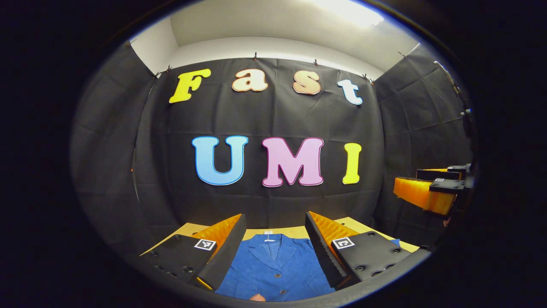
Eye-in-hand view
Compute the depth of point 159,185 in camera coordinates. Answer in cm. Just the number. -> 65.1
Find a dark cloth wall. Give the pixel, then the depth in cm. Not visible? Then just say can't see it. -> 273,115, 74.9 centimetres
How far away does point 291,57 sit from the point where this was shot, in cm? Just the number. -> 80.2
